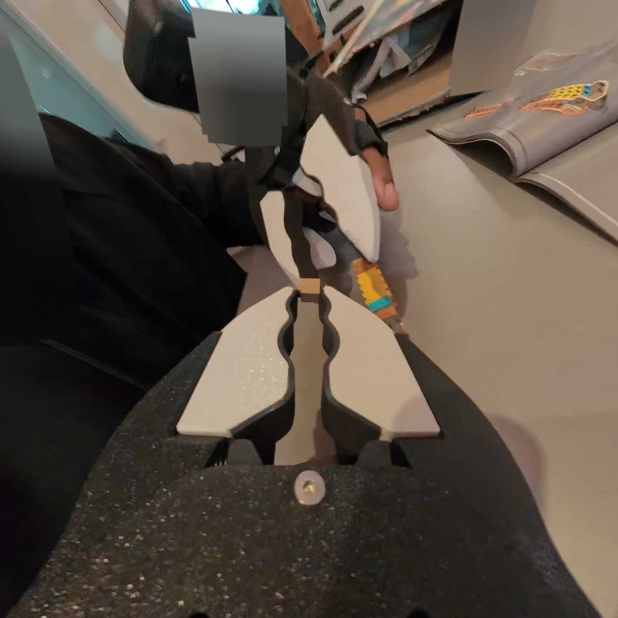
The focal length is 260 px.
(1) Compute the depth of the dark sleeve at pixel <117, 234> in camera coordinates. I need it in inches.
Solution: about 10.0 in
(2) Tell me the distance from the viewpoint to the open grey booklet at pixel <551, 140>. I need it in inches.
Solution: about 7.6 in
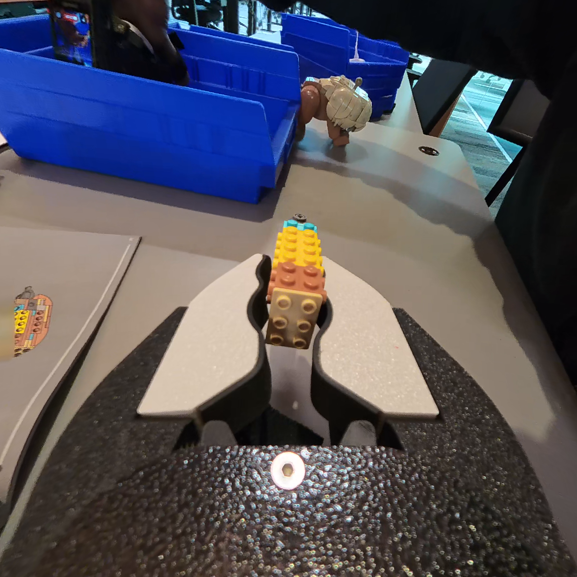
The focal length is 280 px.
(3) Compute the depth of the brown-and-tan brick animal at pixel <340, 108> in camera coordinates. I need it in inches.
Solution: about 14.8 in
(4) Tell me the distance from the viewpoint to the grey counter at pixel <372, 203>. I need it in inches.
Solution: about 13.1 in
